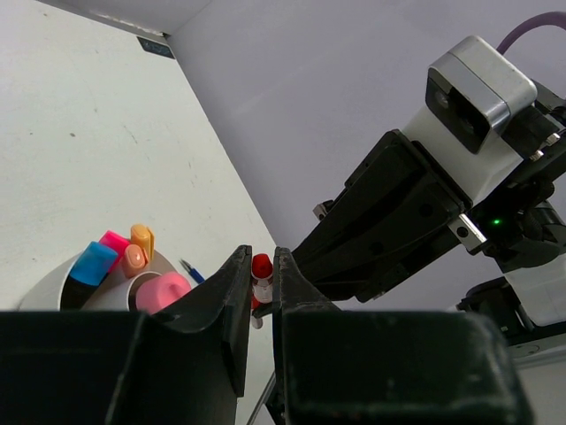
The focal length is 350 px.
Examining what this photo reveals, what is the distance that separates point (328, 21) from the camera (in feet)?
2.421

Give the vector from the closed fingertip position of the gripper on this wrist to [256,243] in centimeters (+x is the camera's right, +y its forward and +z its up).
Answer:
(-3.9, 61.6, -4.5)

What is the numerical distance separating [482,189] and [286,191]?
2.262 feet

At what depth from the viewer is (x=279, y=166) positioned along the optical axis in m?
0.855

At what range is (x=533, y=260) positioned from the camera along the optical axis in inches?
11.08

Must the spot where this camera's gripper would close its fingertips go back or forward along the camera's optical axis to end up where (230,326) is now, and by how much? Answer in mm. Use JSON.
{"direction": "back", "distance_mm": 78}

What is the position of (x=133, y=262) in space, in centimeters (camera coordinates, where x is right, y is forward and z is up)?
(-12.5, 30.2, -4.1)

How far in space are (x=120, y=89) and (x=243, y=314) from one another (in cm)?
60.3

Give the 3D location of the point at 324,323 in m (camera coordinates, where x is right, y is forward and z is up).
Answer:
(0.005, 0.034, -0.011)

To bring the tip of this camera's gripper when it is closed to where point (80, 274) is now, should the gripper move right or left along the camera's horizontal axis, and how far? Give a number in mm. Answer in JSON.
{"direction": "left", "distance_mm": 160}

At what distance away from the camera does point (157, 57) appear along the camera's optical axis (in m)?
0.732

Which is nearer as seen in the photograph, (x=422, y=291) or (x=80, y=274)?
(x=80, y=274)

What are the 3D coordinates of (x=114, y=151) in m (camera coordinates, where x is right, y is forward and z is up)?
(-0.242, 0.516, 0.095)

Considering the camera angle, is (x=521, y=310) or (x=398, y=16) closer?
(x=521, y=310)

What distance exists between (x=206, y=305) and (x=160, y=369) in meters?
0.044

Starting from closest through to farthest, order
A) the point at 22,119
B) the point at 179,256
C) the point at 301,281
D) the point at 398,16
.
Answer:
the point at 301,281 → the point at 22,119 → the point at 179,256 → the point at 398,16

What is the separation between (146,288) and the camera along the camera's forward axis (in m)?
0.296

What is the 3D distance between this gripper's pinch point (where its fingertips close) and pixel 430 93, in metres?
0.120

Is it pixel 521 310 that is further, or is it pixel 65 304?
pixel 521 310

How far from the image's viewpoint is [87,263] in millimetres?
290

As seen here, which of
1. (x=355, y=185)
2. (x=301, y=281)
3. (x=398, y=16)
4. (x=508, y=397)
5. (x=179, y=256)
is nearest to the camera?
(x=508, y=397)

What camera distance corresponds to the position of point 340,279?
21.7 cm

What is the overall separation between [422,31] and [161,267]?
2.200ft

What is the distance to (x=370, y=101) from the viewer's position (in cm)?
75.3

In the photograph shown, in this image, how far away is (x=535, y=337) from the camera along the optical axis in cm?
42.8

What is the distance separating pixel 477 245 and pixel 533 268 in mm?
226

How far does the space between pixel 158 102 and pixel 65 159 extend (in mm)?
278
